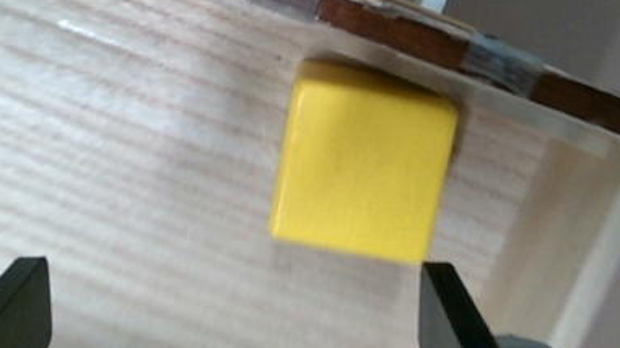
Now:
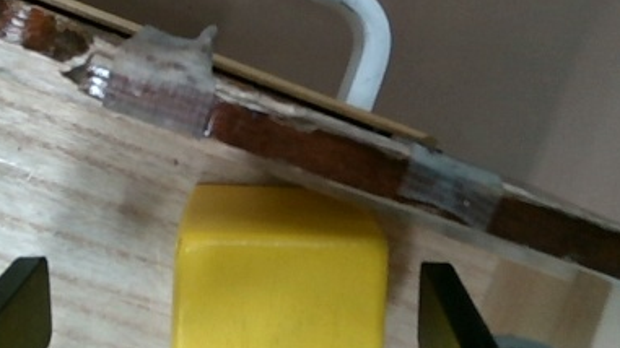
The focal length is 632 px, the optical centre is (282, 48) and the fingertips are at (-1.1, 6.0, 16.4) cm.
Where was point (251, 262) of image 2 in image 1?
[346, 114]
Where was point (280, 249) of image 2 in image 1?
[369, 107]
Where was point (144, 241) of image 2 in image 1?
[252, 120]
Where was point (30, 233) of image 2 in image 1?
[164, 110]
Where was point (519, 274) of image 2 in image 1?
[562, 156]
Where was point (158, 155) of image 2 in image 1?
[266, 51]
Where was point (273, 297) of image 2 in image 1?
[362, 140]
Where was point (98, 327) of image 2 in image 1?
[216, 187]
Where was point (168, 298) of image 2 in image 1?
[272, 165]
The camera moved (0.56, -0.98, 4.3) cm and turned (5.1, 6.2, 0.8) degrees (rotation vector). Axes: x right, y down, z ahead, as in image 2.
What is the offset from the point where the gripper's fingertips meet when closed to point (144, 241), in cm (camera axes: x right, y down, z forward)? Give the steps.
Match in image 1: (252, 120)
Lens distortion: small
With the camera's turn undone = (252, 120) rotated by (-5.1, -6.2, -0.8) degrees = (183, 180)
Disparity in y = 180 − 241 = -61 px
Pixels from centre = 180 − 48 = 132 px
Depth = (focal length × move down − pixels from centre × move ahead) / disparity = (632 × (-0.98) − 132 × 4.3) / (-61) = (-619.36 − 567.6) / (-61) = -1186.96 / (-61) = 19.5 cm
Right of the camera = (x − centre x) × depth / focal length = (144 − 282) × 19.5 / 632 = -4.3 cm
Down from the camera = (y − centre y) × depth / focal length = (241 − 48) × 19.5 / 632 = 6.0 cm
From the fingertips = (right, down, depth) − fingertips = (-4.3, 6.0, 19.5) − (-1.1, 6.0, 16.4) = (-3.2, 0.0, 3.1) cm
Between the fingers? no
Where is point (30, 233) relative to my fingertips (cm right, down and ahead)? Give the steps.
Match in image 1: (164, 110)
Lens distortion: small
With the camera's turn undone = (164, 110) rotated by (-5.1, -6.2, -0.8) degrees = (91, 172)
Disparity in x = 91 − 30 = 61 px
Pixels from centre = 91 − 282 = -191 px
Depth = (focal length × move right − pixels from centre × move ahead) / disparity = (632 × 0.56 − (-191) × 4.3) / 61 = (353.92 − (-821.3)) / 61 = 1175.22 / 61 = 19.3 cm
Right of the camera = (x − centre x) × depth / focal length = (30 − 282) × 19.3 / 632 = -7.7 cm
Down from the camera = (y − centre y) × depth / focal length = (233 − 48) × 19.3 / 632 = 5.6 cm
From the fingertips = (right, down, depth) − fingertips = (-7.7, 5.6, 19.3) − (-1.1, 6.0, 16.4) = (-6.6, -0.4, 2.9) cm
Between the fingers? no
